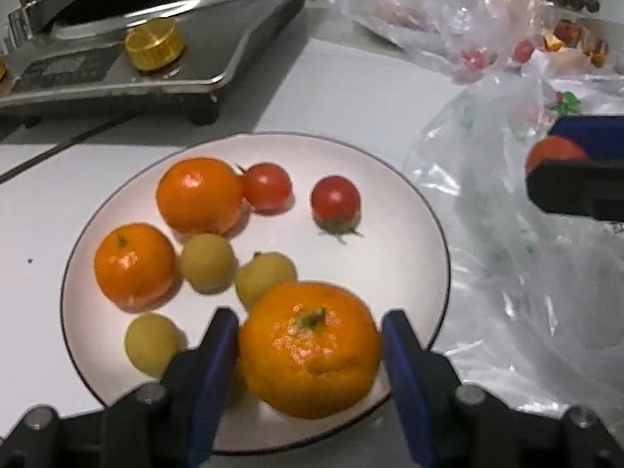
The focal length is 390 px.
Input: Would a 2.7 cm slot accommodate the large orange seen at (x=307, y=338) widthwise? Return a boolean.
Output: False
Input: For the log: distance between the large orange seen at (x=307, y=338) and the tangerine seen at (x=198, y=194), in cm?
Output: 10 cm
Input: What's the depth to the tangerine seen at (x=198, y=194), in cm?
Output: 18 cm
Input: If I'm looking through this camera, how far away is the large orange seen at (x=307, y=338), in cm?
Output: 10 cm
